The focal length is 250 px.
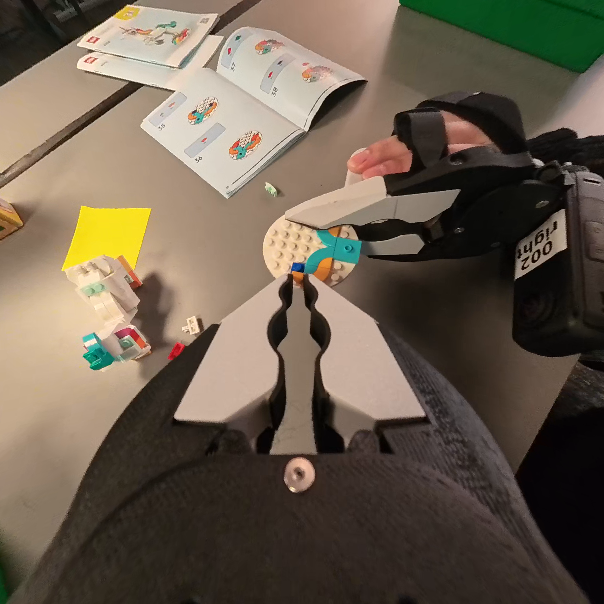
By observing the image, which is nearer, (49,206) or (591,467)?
(591,467)

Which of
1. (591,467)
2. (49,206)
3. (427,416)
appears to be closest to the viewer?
(427,416)

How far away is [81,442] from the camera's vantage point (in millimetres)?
209

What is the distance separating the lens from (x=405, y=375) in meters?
0.076

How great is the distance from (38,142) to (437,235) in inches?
18.97

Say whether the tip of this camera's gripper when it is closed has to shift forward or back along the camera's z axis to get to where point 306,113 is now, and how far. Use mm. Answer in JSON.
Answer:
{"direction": "forward", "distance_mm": 145}

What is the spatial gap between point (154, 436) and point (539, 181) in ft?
0.667

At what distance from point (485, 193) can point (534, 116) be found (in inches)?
10.55

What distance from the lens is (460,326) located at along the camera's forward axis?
0.222 m

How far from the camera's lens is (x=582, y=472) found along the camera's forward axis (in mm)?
211

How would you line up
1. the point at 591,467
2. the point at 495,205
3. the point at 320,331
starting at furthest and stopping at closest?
the point at 591,467, the point at 495,205, the point at 320,331

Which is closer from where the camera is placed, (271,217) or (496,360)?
(496,360)

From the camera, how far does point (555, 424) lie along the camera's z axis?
0.865 feet

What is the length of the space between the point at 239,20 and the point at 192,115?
210 mm

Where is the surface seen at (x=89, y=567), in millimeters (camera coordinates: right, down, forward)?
(-33, 41, 39)

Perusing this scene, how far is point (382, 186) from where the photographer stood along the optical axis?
144 millimetres

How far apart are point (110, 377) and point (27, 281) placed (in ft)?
0.482

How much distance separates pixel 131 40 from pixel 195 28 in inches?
3.75

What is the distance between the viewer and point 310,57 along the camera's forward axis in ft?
1.069

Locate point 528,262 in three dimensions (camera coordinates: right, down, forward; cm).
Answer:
(14.4, -2.5, 16.1)

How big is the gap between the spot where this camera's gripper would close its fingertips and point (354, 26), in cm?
44.2

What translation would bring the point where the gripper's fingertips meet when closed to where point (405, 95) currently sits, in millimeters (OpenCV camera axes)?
(128, -241, 162)

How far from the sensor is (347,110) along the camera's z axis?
312mm

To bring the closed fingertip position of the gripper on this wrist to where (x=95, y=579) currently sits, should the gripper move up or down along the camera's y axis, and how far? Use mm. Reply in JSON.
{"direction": "down", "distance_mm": 57}

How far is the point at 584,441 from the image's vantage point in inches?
9.13

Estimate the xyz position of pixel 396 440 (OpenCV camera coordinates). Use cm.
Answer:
(2.2, 3.3, 6.0)
